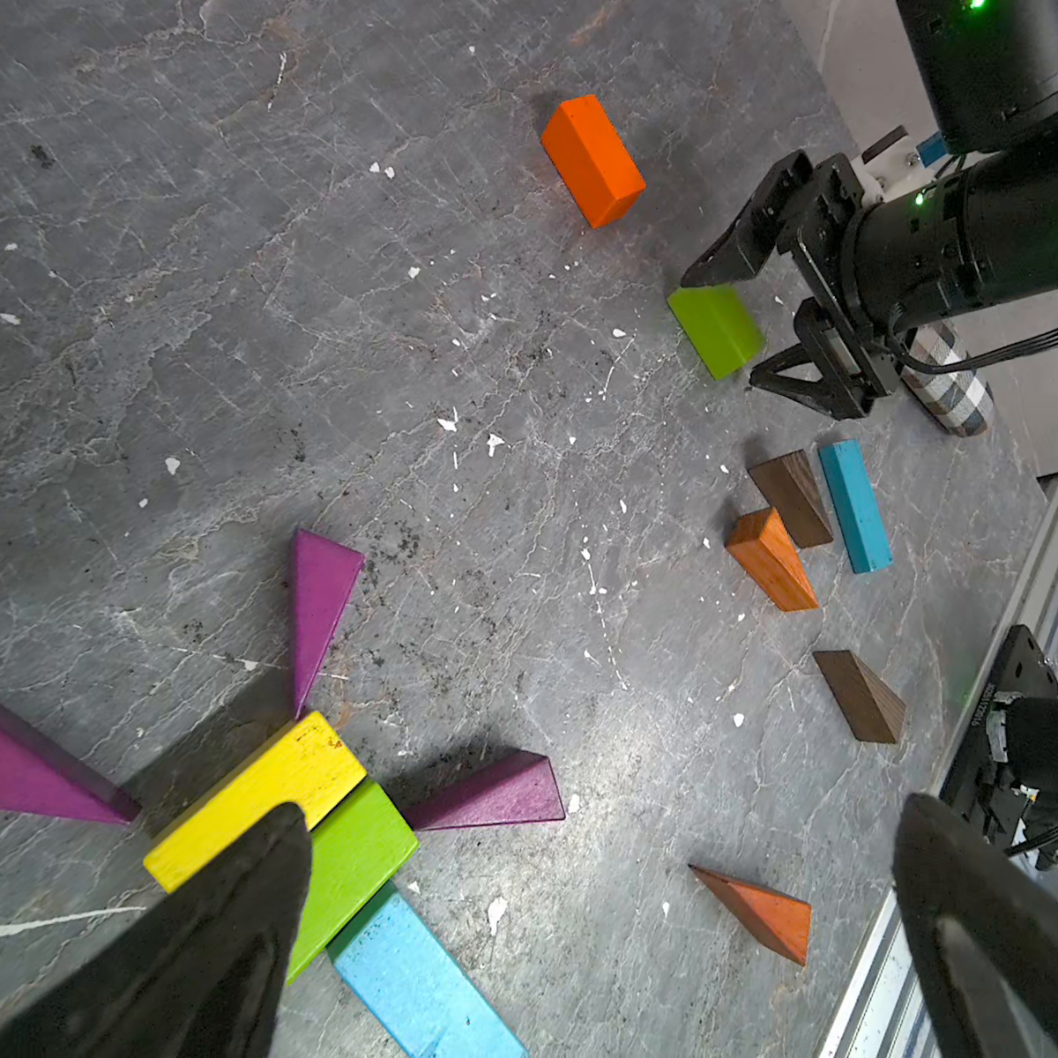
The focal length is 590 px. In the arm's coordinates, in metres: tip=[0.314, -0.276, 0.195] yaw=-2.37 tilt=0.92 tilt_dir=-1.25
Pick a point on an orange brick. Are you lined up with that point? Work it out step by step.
Orange brick: pixel (584, 145)
Going straight down, the gripper lands at: (384, 769)
Gap right in the picture ≈ 0.066 m
Gap up in the picture ≈ 0.308 m
Picture right, in the arm's axes = (cos(yaw), sin(yaw)) = (cos(-2.37), sin(-2.37)) = (-0.717, -0.697)
Picture up, in the arm's axes = (-sin(yaw), cos(yaw)) = (0.697, -0.717)
Move = gap right × picture right + gap up × picture up = 0.066 × (-0.717, -0.697) + 0.308 × (0.697, -0.717) = (0.167, -0.267) m
Target = tip + move = (0.314, -0.276) + (0.167, -0.267) = (0.481, -0.543) m
Distance to move = √(0.167² + (-0.267)²) = 0.315 m
Lined up (within 0.02 m)? 0.315 ≥ 0.02, so no
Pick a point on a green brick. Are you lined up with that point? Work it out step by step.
Green brick: pixel (719, 324)
Going straight down, the gripper lands at: (384, 769)
Gap right in the picture ≈ 0.166 m
Gap up in the picture ≈ 0.236 m
Picture right, in the arm's axes = (cos(yaw), sin(yaw)) = (cos(-2.37), sin(-2.37)) = (-0.717, -0.697)
Picture up, in the arm's axes = (-sin(yaw), cos(yaw)) = (0.697, -0.717)
Move = gap right × picture right + gap up × picture up = 0.166 × (-0.717, -0.697) + 0.236 × (0.697, -0.717) = (0.045, -0.285) m
Target = tip + move = (0.314, -0.276) + (0.045, -0.285) = (0.359, -0.561) m
Distance to move = √(0.045² + (-0.285)²) = 0.289 m
Lined up (within 0.02 m)? 0.289 ≥ 0.02, so no
